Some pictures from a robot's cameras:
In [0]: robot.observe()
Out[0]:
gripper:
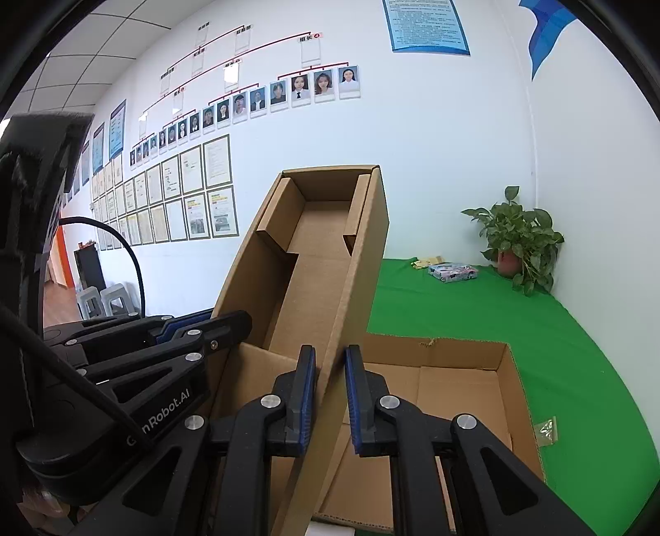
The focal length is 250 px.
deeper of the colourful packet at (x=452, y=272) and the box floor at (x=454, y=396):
the colourful packet
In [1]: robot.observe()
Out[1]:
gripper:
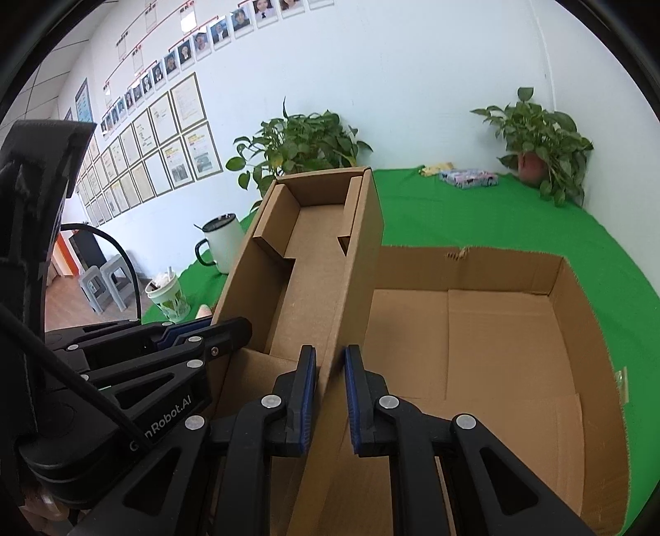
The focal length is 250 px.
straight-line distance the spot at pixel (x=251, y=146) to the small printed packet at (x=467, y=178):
85 centimetres
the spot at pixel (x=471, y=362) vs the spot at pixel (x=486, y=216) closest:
the spot at pixel (x=471, y=362)
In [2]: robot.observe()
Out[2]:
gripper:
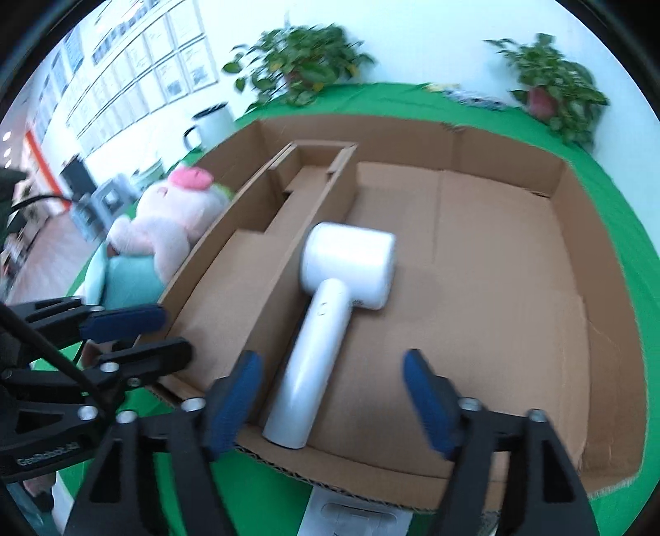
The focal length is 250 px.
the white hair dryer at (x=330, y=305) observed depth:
15 centimetres
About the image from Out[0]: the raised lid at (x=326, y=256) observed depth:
18 centimetres
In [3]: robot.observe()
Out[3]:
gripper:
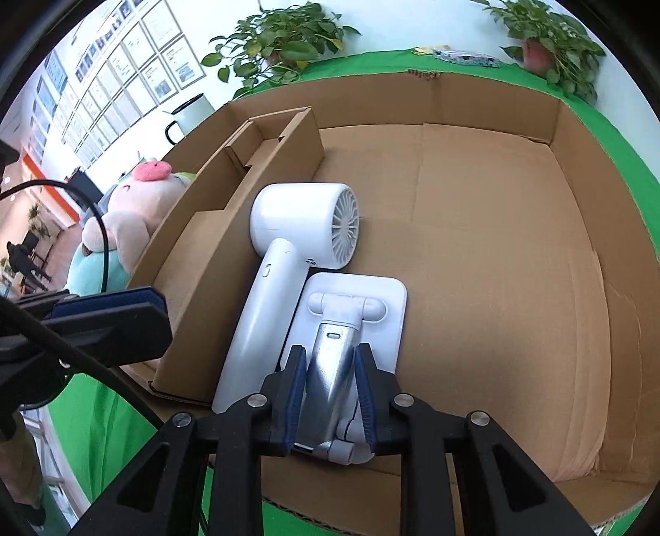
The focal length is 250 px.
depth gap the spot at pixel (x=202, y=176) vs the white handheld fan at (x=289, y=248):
5 centimetres
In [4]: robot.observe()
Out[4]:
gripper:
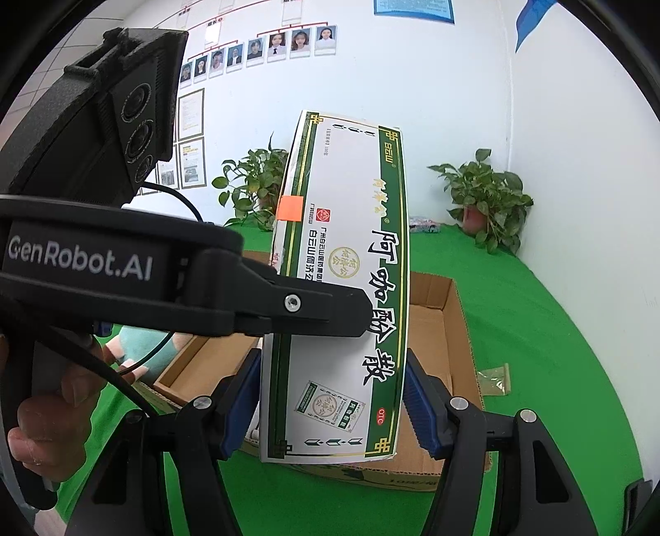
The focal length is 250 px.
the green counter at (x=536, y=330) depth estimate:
41 centimetres
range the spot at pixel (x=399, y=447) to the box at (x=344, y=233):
23 centimetres
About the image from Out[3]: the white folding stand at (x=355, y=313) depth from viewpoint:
13 centimetres
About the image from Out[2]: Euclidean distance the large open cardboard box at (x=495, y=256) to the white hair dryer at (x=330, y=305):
16 centimetres
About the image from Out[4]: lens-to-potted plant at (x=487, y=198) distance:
79 centimetres
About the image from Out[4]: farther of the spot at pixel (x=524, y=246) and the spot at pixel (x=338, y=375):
the spot at pixel (x=524, y=246)
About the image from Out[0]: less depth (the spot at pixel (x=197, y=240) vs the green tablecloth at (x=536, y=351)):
the green tablecloth at (x=536, y=351)
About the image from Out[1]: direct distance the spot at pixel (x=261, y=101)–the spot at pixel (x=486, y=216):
104 centimetres
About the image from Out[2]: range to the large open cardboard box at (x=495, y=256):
20 centimetres
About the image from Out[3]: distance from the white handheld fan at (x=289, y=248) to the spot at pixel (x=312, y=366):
6 centimetres
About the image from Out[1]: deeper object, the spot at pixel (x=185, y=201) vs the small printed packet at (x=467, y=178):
the spot at pixel (x=185, y=201)
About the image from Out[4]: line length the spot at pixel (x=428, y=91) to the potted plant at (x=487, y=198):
56 centimetres
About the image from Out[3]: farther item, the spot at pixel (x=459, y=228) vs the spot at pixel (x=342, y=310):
the spot at pixel (x=459, y=228)
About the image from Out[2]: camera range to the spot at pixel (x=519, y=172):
23 centimetres
